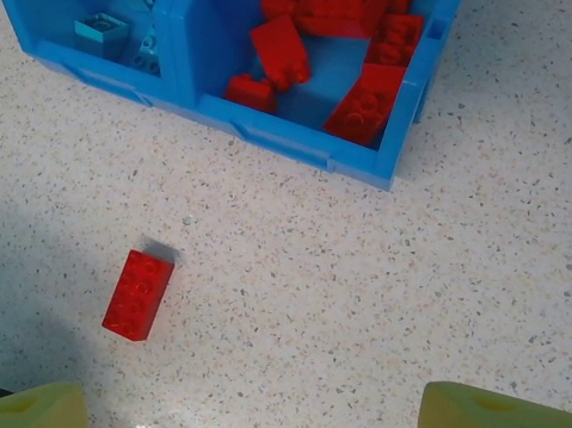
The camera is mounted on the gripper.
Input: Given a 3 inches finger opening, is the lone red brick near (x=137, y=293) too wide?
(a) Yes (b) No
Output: b
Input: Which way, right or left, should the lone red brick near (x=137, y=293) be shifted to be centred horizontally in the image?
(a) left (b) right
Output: b
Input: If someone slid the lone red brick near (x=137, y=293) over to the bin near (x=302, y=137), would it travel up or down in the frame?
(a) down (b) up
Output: b
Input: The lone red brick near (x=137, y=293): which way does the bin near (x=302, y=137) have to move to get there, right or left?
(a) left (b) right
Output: a
